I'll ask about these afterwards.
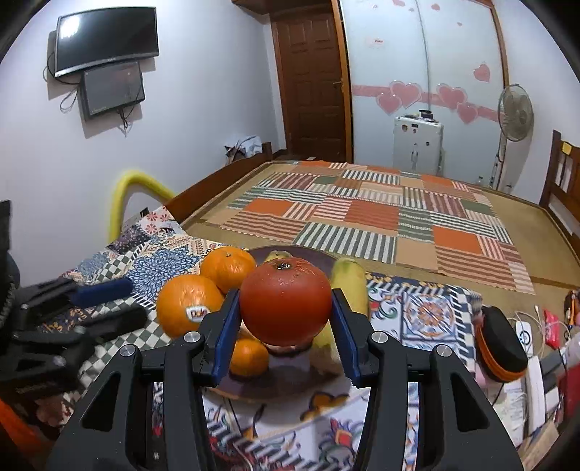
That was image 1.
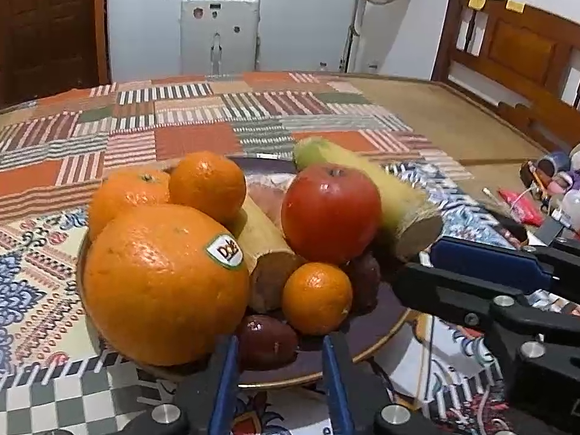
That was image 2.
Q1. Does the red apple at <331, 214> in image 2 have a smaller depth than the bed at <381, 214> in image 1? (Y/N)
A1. Y

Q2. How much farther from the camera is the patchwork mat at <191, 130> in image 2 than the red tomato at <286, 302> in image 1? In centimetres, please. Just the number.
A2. 71.7

